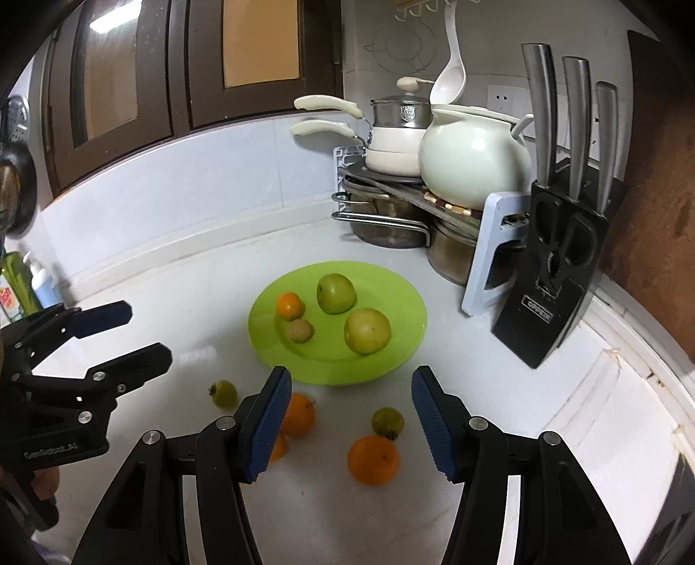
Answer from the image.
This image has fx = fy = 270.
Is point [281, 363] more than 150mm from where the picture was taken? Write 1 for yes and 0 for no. 1
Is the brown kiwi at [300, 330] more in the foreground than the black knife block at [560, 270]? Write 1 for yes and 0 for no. 0
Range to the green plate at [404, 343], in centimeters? Estimated at 28.8cm.
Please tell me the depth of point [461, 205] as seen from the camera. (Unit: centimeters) The depth is 30.0cm.
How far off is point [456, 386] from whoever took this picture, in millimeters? That's 260mm.
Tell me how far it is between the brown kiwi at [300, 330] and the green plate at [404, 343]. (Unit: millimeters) ~117mm
